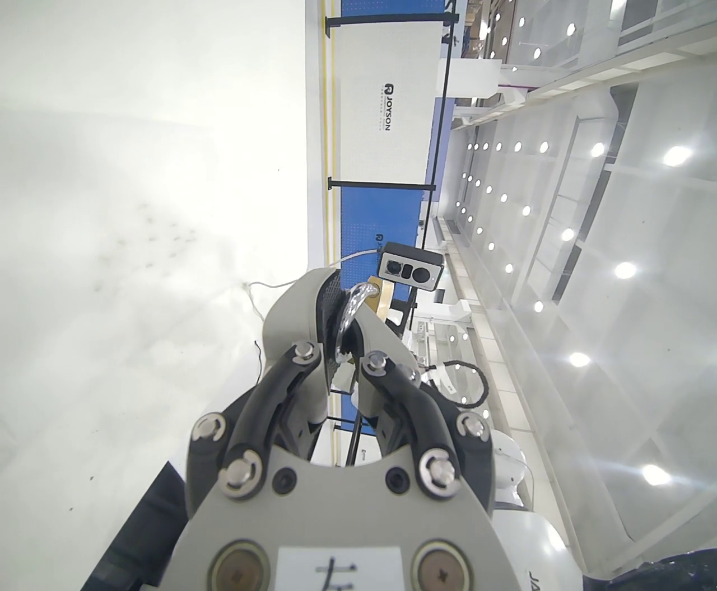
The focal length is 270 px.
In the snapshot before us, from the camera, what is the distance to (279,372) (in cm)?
8.7

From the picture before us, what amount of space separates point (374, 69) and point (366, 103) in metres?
0.287

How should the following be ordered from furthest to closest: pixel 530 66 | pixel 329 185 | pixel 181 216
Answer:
pixel 530 66
pixel 329 185
pixel 181 216

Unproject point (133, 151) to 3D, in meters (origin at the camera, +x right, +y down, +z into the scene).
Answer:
(-0.184, -0.122, 0.216)

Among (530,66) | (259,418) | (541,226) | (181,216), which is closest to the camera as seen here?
(259,418)

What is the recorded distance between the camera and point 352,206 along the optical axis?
10.145 feet

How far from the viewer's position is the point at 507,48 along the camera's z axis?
15.589ft

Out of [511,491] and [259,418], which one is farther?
[511,491]

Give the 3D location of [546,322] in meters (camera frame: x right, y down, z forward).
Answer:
(3.635, 0.504, 4.838)

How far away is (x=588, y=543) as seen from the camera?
3.520 meters

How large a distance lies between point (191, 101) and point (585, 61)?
5970 millimetres

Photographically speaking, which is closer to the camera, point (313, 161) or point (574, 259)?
point (313, 161)

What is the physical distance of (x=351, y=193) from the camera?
302.6 cm

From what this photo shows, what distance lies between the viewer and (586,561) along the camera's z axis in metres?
3.478

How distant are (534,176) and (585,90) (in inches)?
62.35

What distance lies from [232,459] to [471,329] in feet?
22.702

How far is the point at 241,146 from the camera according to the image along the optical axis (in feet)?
1.194

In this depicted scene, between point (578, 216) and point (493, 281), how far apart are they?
2316 millimetres

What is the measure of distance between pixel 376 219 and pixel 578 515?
214.72 inches

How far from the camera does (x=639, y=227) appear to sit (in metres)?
3.393

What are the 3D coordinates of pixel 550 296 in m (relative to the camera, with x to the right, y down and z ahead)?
(3.703, 0.017, 4.829)

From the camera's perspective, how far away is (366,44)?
2.341 meters

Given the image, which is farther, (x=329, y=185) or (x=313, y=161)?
(x=329, y=185)
